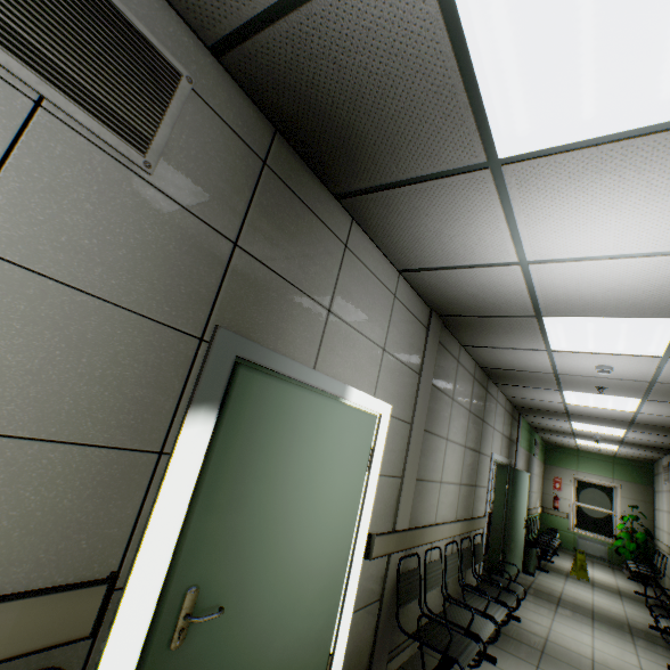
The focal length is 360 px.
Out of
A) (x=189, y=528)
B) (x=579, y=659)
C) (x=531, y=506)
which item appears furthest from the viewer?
(x=531, y=506)

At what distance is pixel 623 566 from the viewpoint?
1042cm

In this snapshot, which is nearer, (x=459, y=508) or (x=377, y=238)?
(x=377, y=238)

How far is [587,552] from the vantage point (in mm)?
11400

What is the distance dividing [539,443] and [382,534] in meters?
10.9

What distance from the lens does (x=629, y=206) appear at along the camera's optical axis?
1.83 m

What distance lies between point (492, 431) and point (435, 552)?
2.77m

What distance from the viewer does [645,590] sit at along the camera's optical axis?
840 centimetres

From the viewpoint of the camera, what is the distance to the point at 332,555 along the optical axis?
98.4 inches

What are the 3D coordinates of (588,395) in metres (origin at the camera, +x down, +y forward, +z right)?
(0.93, 5.52, 3.90)

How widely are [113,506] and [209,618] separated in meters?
0.71

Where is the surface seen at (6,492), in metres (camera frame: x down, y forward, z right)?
(0.47, 1.14, -0.98)

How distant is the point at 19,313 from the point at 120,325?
29 cm

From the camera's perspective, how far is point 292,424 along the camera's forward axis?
2.12 metres

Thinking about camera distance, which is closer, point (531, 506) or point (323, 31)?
point (323, 31)

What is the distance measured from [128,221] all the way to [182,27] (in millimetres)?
874

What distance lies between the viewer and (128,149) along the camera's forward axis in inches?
52.7

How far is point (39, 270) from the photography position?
1169 millimetres

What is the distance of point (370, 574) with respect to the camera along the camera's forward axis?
298 centimetres

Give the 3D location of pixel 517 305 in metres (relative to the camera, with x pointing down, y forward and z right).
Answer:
(-0.26, 3.20, 1.64)

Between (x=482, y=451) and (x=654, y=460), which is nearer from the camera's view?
(x=482, y=451)

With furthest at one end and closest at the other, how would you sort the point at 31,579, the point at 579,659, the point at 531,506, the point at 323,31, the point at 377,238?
the point at 531,506 → the point at 579,659 → the point at 377,238 → the point at 323,31 → the point at 31,579

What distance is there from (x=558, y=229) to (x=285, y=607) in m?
2.73
